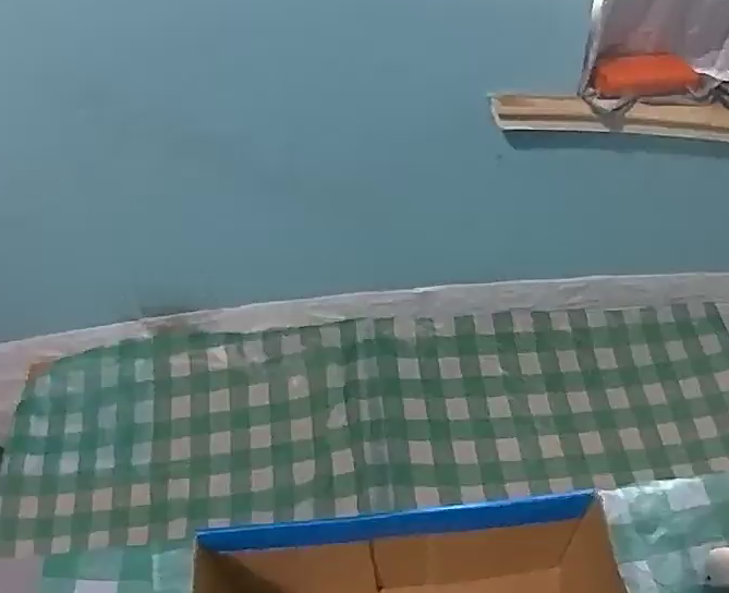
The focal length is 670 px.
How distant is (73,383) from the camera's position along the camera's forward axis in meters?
0.99

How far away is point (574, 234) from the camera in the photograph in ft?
3.05

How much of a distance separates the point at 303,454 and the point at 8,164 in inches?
22.19

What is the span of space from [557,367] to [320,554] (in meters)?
0.66

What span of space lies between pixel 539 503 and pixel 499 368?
626mm

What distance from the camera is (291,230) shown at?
0.91 m

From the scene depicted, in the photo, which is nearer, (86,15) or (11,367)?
(86,15)

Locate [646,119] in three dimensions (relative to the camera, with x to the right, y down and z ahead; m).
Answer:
(0.334, -0.234, 0.755)

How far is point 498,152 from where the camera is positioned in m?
0.83

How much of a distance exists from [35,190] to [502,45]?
60.3cm

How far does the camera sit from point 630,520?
0.43 metres

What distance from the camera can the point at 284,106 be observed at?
773mm

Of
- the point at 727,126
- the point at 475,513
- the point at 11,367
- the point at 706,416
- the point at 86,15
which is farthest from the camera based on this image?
the point at 11,367

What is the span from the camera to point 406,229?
3.012 feet

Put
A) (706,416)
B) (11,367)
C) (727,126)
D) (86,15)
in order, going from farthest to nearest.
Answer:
(11,367)
(706,416)
(727,126)
(86,15)

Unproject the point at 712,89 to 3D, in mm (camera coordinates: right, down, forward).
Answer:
(434, -295, 763)

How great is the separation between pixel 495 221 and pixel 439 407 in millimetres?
269

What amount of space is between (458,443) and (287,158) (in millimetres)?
433

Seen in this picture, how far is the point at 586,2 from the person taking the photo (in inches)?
26.85

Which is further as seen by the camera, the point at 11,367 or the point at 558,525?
the point at 11,367

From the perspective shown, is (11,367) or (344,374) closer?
(344,374)

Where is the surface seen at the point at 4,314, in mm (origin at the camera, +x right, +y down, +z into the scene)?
(-571, -3, 964)

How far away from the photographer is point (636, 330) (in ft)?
3.22
